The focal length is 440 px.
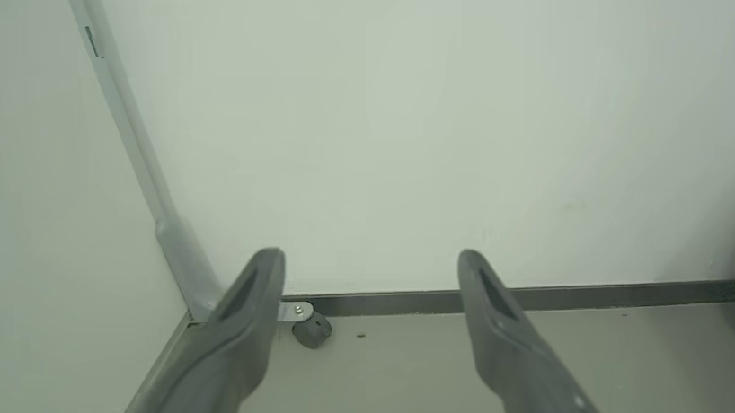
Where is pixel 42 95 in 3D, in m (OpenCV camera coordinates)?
(-0.340, -0.116, 0.455)

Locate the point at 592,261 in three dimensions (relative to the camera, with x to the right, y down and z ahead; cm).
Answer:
(36.0, 8.9, 68.5)

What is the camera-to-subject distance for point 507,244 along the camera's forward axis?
2.220 ft

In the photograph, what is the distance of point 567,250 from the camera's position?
26.61 inches

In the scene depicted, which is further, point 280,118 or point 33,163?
point 280,118

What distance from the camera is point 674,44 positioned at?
0.53 metres

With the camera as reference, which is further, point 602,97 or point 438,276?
point 438,276

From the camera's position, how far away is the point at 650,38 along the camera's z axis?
52.9 centimetres

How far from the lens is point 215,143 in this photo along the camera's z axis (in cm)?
62.0

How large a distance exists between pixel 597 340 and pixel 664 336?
107 millimetres

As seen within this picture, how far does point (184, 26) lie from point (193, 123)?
0.403 ft

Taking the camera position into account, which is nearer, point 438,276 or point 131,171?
point 131,171

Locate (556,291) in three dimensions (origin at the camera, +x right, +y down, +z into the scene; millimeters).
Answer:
(317, 142, 713)

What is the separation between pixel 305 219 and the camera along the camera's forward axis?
2.209 ft

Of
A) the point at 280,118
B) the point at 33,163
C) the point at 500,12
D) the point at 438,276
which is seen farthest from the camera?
the point at 438,276

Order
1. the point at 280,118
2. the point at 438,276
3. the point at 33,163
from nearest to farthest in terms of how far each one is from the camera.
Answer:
the point at 33,163 < the point at 280,118 < the point at 438,276

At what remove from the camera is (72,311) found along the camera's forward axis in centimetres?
46.4

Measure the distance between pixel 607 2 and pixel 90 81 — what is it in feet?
2.01

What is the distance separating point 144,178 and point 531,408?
2.126 ft

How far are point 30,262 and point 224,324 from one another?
1.512ft

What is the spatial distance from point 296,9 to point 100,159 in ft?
0.99

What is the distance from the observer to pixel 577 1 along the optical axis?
20.29 inches

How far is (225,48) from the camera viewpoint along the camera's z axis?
559mm
